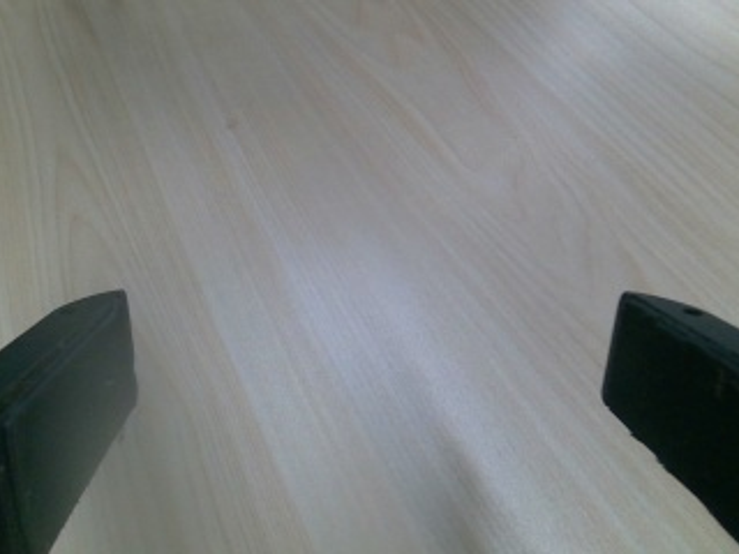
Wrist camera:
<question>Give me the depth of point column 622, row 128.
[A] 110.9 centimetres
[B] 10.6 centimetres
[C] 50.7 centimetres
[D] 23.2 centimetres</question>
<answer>[D]</answer>
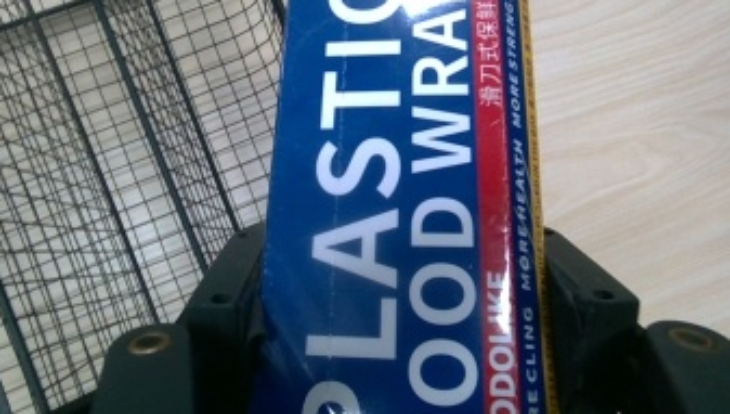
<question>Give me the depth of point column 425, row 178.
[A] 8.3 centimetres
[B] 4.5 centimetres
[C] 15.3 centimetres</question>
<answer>[A]</answer>
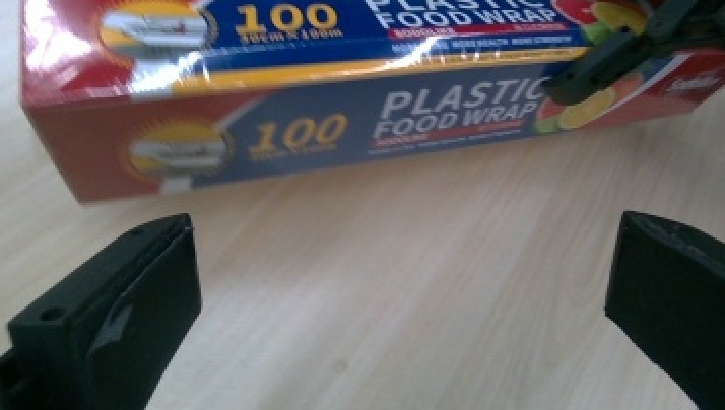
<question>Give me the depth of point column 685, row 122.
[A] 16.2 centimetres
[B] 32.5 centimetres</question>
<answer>[B]</answer>
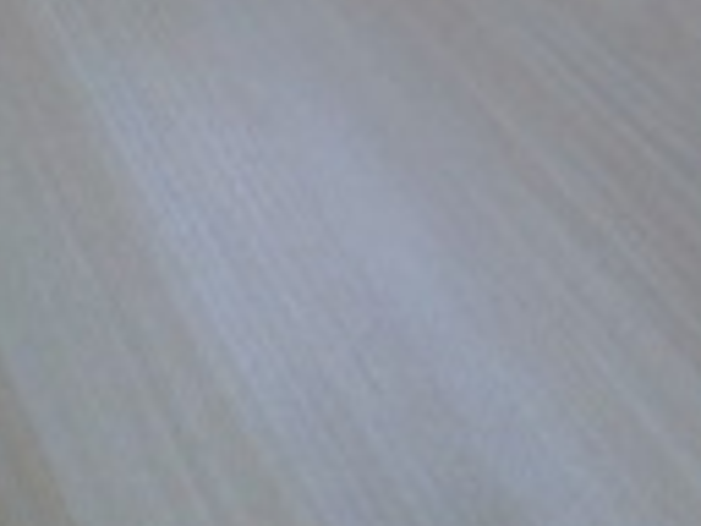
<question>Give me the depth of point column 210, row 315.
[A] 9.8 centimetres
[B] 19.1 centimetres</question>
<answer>[B]</answer>
